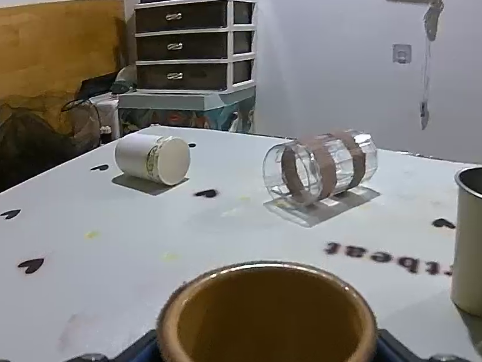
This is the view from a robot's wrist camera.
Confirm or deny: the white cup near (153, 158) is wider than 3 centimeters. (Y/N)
Y.
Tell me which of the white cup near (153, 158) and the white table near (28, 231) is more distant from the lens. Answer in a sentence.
Of the white cup near (153, 158) and the white table near (28, 231), the more remote from the camera is the white cup.
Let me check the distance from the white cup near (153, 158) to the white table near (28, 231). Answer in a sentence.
The 3D distance between the white cup near (153, 158) and the white table near (28, 231) comes to 18.3 centimeters.
